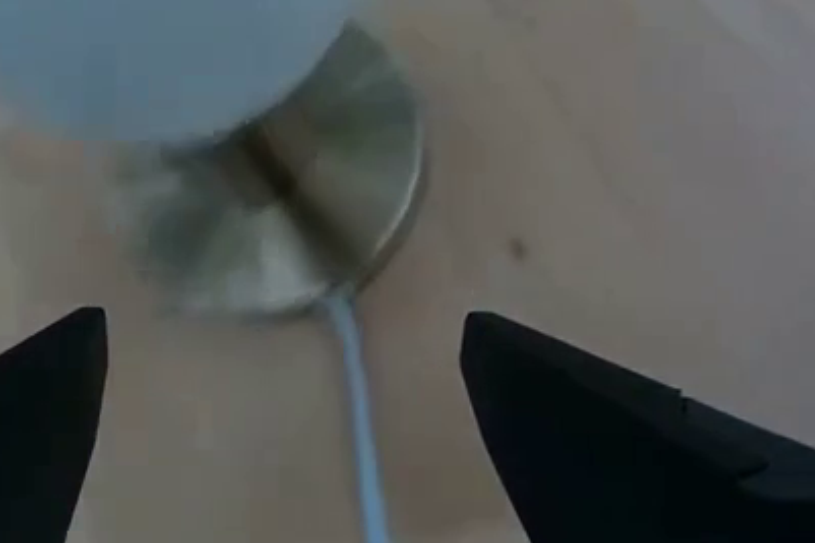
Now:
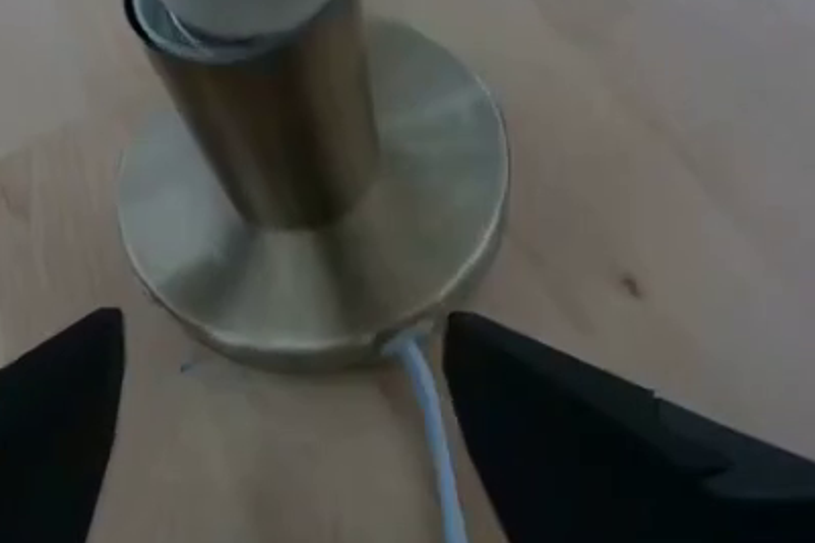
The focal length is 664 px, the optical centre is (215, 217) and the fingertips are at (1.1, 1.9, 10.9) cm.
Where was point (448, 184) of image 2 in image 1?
[372, 156]
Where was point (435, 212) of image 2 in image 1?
[364, 181]
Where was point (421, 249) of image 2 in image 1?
[354, 213]
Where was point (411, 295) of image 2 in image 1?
[347, 256]
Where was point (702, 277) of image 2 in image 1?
[577, 242]
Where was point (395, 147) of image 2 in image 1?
[325, 124]
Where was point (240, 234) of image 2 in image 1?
[211, 205]
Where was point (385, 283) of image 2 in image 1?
[322, 252]
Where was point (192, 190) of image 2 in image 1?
[168, 173]
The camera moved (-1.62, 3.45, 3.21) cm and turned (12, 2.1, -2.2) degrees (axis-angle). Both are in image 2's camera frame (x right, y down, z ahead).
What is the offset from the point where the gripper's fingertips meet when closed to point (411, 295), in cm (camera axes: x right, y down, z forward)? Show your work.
Match in image 1: (347, 256)
Lens distortion: small
Without the rotation = (347, 256) rotated by (-12, -2.1, 2.2) degrees = (322, 403)
Shift in y = 403 − 295 = 108 px
Pixels from centre = 403 − 217 = 186 px
Depth = (focal length × move down − pixels from centre × move ahead) ÷ shift = (664 × 3.45 − 186 × 3.21) ÷ 108 = (2290.8 − 597.06) ÷ 108 = 1693.74 ÷ 108 = 15.7 cm
Right of the camera = (x − centre x) × depth ÷ focal length = (411 − 215) × 15.7 ÷ 664 = 4.6 cm
Down from the camera = (y − centre y) × depth ÷ focal length = (295 − 217) × 15.7 ÷ 664 = 1.8 cm
From the fingertips = (right, down, depth) − fingertips = (4.6, 1.8, 15.7) − (1.1, 1.9, 10.9) = (3.5, -0.1, 4.8) cm
Between the fingers? no
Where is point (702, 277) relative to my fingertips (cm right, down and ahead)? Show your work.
Match in image 1: (577, 242)
Lens distortion: small
Without the rotation = (577, 242) rotated by (-12, -2.1, 2.2) degrees = (553, 396)
Shift in x = 553 − 702 = -149 px
Pixels from centre = 553 − 215 = 338 px
Depth = (focal length × move right − pixels from centre × move ahead) ÷ shift = (664 × (-1.62) − 338 × 3.21) ÷ (-149) = (-1075.68 − 1084.98) ÷ (-149) = -2160.66 ÷ (-149) = 14.5 cm
Right of the camera ≈ 10.8 cm
Down from the camera ≈ 1.3 cm
From the fingertips = (right, down, depth) − fingertips = (10.8, 1.3, 14.5) − (1.1, 1.9, 10.9) = (9.7, -0.6, 3.6) cm
Between the fingers? no
